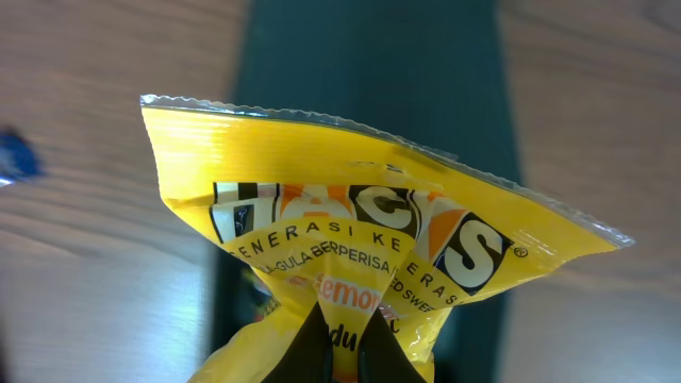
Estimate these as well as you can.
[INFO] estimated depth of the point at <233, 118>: 88 millimeters
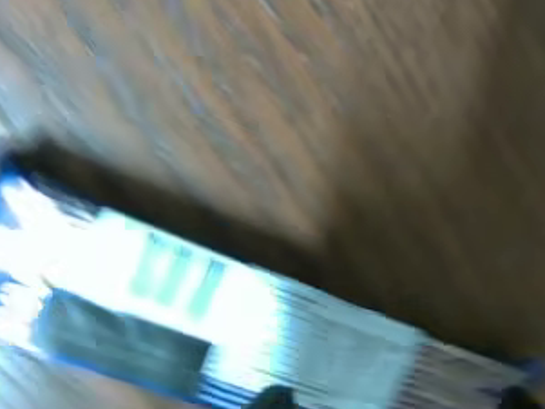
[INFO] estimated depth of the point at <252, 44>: 138 millimeters
